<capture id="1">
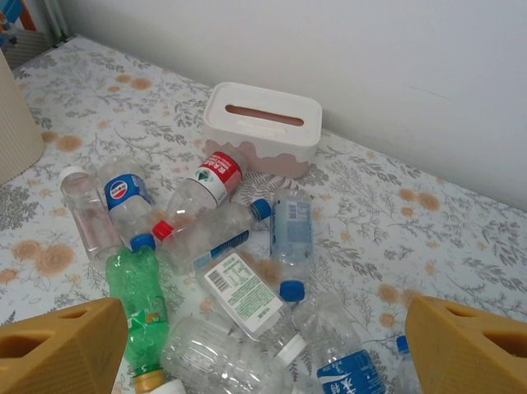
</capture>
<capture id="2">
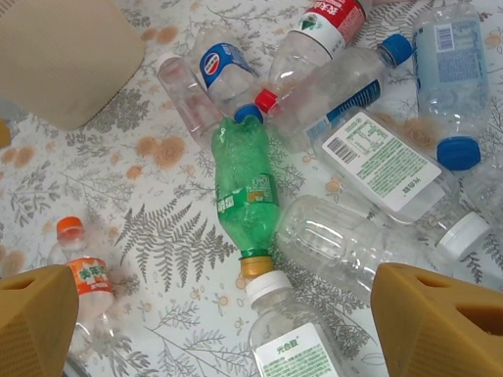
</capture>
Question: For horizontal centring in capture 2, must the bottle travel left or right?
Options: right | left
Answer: left

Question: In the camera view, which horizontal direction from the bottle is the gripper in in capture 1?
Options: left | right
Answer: left

